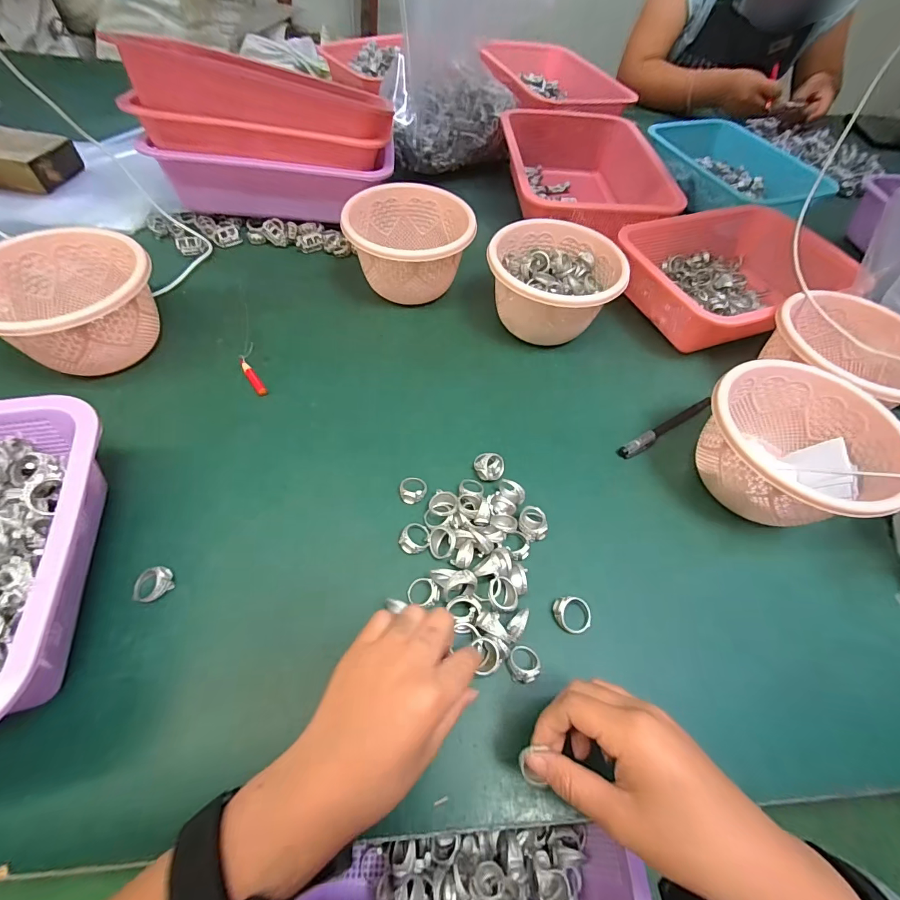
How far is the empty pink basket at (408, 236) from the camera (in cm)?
48.6
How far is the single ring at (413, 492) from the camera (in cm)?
36.5
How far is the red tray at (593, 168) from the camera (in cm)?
65.4
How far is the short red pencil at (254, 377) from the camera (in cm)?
42.6
